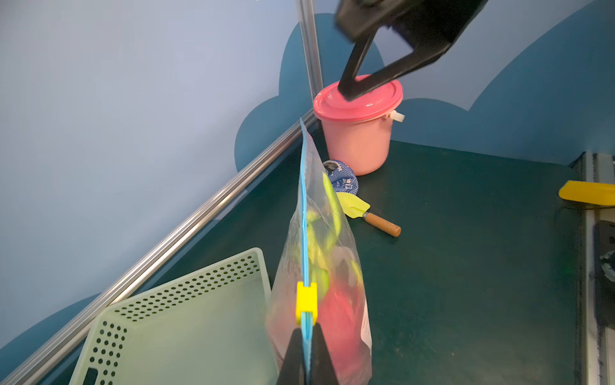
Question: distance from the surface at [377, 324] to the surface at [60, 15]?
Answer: 65.4 centimeters

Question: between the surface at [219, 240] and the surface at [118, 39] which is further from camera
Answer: the surface at [219, 240]

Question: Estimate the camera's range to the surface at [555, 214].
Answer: 43.2 centimeters

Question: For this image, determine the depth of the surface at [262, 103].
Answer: 63.1 centimeters

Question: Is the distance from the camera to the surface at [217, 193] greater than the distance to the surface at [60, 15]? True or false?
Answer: true

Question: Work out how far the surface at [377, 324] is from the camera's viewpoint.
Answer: 36.6 centimeters

